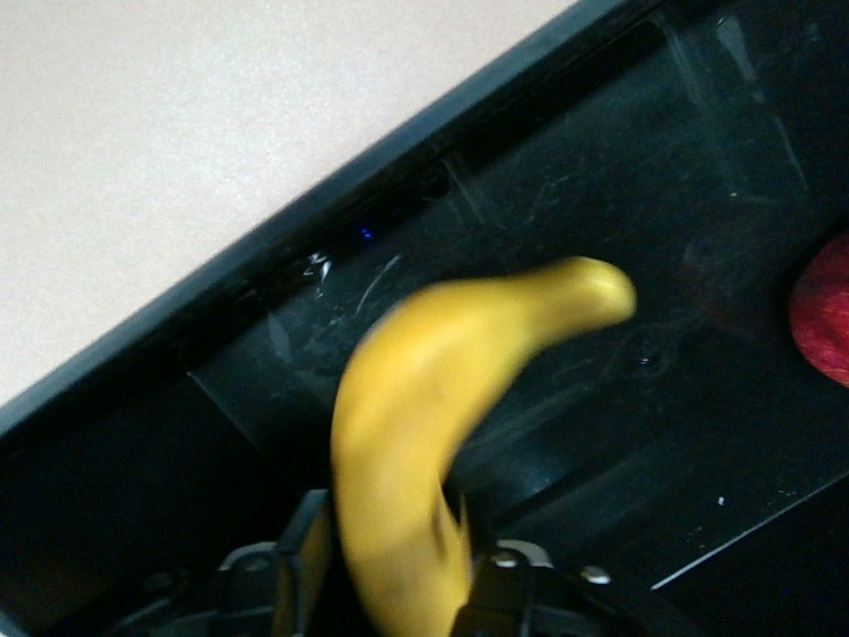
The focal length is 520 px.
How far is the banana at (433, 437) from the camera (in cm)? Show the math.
Physical size ≈ 9.7 cm
Opposite edges: (353, 578), (527, 274)
Size in pixels = sqrt((527 - 353)^2 + (578 - 274)^2) = 350 px
Distance from the camera = focal length * physical size / size in pixels = 520 * 9.7 / 350 = 14.4 cm
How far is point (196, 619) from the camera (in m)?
0.105
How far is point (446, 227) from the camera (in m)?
0.185
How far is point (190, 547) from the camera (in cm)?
14.5
